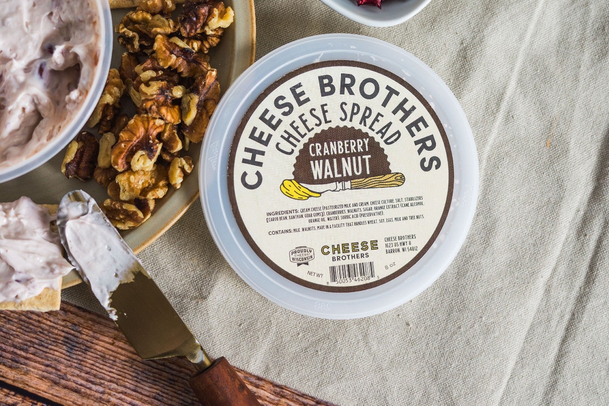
Along the camera's viewing axis, the butter knife at (140,300) is 328 millimetres out.
The estimated width of the container lid at (338,176) is 119 millimetres.
To grasp the butter knife at (140,300), the gripper must open about 23 millimetres.
